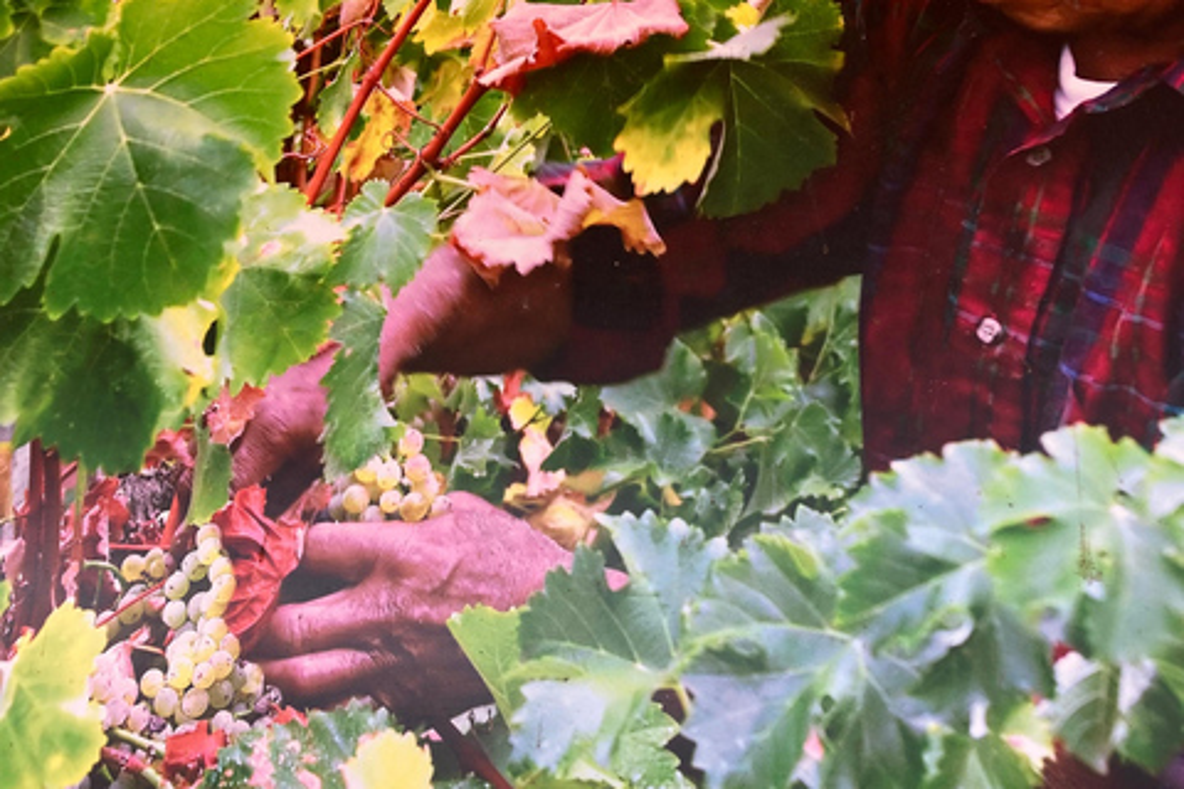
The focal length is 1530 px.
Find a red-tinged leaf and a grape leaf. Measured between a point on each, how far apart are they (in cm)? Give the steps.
Red-tinged leaf: at (541, 220), depth ≈ 81.5 cm
Grape leaf: at (593, 664), depth ≈ 74.2 cm
Offset in the image plane ≈ 22.6 cm
Depth offset = 81.5 - 74.2 = 7.3 cm
Distance = √(offset in the image plane² + depth offset²) = √(22.6² + 7.3²) = 23.7 cm
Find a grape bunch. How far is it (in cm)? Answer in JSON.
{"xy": [176, 644], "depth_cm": 89.9}
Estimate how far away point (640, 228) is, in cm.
80.9
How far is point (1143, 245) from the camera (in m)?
0.676
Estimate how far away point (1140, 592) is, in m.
0.611
